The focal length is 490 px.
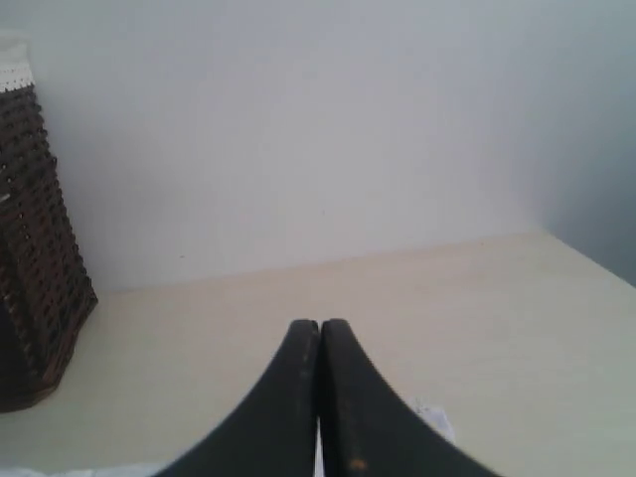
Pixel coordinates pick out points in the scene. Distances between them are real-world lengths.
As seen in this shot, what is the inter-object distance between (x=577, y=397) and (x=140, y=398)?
0.401 m

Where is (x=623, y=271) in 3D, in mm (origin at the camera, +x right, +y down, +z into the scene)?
(494, 84, 796)

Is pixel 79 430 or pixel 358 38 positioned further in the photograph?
pixel 358 38

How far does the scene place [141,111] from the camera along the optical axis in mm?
596

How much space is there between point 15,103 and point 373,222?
1.493ft

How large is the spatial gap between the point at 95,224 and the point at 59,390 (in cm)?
22.4

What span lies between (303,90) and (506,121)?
0.904 feet

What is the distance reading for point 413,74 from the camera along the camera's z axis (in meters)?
0.617

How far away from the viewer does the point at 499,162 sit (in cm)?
68.4

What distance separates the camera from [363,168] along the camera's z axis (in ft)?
2.175

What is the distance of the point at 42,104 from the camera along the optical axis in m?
0.580

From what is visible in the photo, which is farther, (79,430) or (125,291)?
(125,291)

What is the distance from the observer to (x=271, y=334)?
1.849 feet

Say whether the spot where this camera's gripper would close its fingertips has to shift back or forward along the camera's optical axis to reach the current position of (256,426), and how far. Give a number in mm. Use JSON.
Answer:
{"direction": "back", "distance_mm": 47}

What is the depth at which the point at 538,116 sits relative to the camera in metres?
0.661

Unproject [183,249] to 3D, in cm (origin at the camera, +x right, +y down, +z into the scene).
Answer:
(-18.6, 4.2, 68.4)

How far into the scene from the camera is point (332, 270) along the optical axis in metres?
0.699

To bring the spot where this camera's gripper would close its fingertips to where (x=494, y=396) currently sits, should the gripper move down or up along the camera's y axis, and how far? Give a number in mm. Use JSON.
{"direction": "down", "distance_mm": 122}

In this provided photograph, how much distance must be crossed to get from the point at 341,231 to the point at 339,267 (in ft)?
0.176

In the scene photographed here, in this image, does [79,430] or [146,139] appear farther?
[146,139]

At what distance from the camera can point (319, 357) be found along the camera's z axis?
3.79 inches

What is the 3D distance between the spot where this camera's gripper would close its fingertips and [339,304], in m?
0.495

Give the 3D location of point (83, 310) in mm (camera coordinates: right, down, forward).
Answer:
(-297, 116, 630)

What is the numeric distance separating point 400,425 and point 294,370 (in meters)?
0.024

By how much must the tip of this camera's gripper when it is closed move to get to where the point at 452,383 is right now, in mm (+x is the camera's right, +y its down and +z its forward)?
(125, 118, 338)
